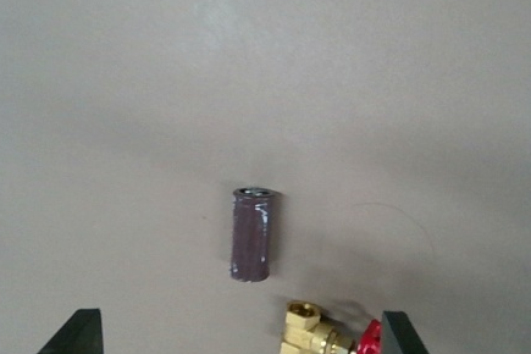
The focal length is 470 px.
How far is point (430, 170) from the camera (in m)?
0.313
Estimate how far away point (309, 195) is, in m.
0.335
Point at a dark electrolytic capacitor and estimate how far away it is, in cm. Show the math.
Location: (255, 202)
Endpoints: (233, 233), (268, 235)
Size in the image = √((268 - 233)² + (235 - 233)²) = 35 px
Real size ≈ 2.4 cm
Distance from the camera = focal length × real size / size in the image = 470 × 2.4 / 35 = 32.2 cm
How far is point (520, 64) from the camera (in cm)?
29.2
